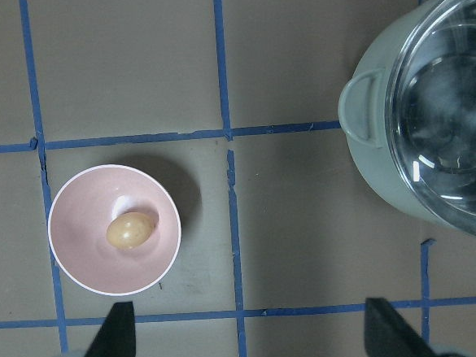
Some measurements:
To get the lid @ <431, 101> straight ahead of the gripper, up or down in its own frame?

up

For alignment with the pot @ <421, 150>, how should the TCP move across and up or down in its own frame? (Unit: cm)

right: 20.9, up: 5.6

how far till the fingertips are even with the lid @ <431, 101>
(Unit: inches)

10.5

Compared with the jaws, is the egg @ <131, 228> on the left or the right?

left

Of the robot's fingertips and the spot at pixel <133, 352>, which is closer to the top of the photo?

the robot's fingertips

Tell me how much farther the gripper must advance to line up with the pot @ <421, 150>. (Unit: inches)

10.4

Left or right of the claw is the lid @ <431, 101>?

right

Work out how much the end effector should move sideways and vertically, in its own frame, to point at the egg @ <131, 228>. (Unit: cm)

left: 11.8, down: 3.9

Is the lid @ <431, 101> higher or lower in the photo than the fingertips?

higher

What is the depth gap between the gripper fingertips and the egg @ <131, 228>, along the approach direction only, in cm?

28.6

